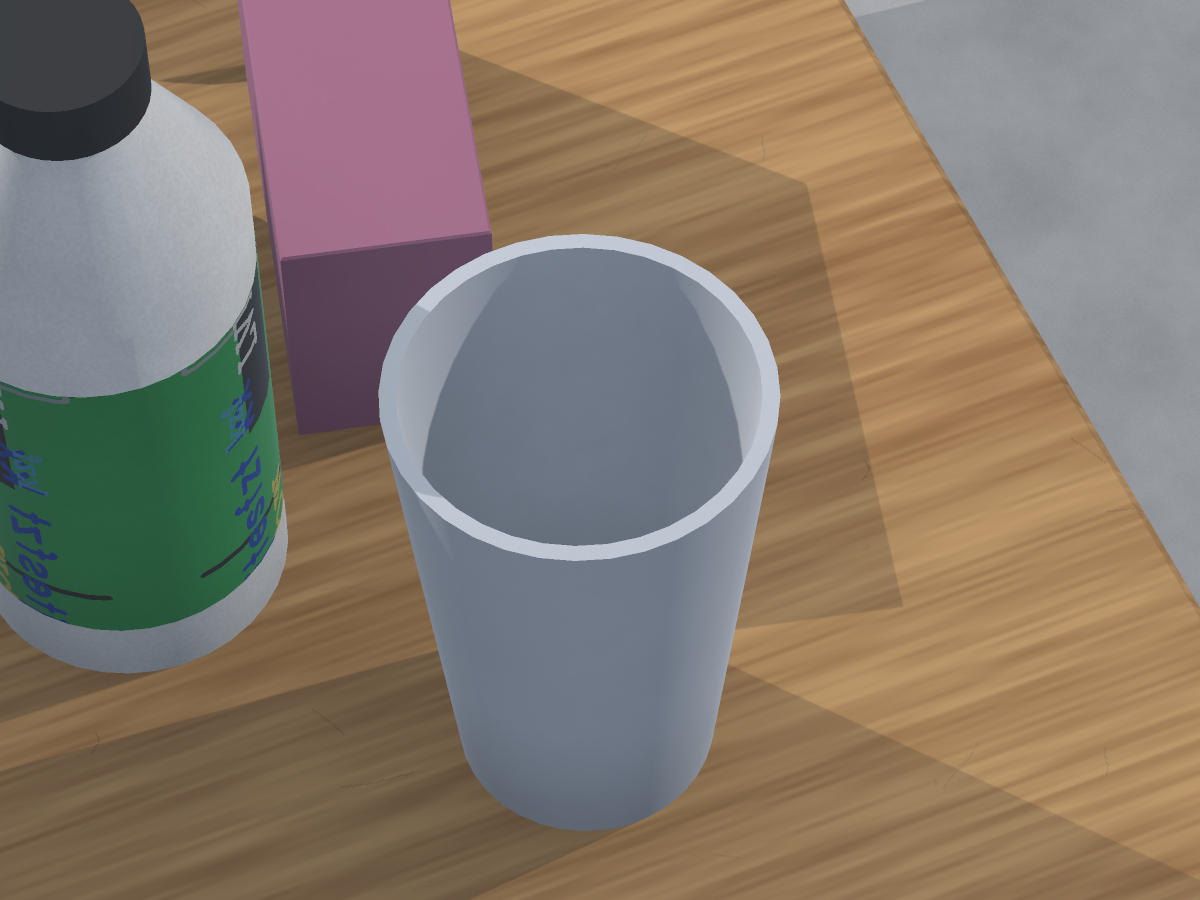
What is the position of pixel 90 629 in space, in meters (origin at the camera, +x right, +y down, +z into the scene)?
(-0.095, 0.034, 0.902)

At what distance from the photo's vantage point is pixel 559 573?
0.805m

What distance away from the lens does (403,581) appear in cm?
92.5

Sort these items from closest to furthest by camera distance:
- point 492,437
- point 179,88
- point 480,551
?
point 480,551 < point 492,437 < point 179,88

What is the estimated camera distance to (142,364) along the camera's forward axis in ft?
2.742

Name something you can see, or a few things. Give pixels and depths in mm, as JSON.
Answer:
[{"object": "block", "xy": [359, 182], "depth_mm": 908}]

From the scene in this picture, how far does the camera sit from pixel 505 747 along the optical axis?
0.871m

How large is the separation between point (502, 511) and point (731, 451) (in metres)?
0.054

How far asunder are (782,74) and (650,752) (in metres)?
0.184

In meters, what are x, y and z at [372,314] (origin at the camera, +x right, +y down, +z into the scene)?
(-0.043, -0.026, 0.916)

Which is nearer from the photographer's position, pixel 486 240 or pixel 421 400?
pixel 421 400

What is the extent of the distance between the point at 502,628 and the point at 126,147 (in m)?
0.104

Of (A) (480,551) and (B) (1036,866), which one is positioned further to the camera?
(B) (1036,866)

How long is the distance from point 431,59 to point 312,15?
0.026 metres

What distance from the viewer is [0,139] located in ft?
2.657

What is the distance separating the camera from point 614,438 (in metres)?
0.875

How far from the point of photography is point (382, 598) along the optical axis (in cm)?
92.2

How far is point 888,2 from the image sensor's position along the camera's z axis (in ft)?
7.017
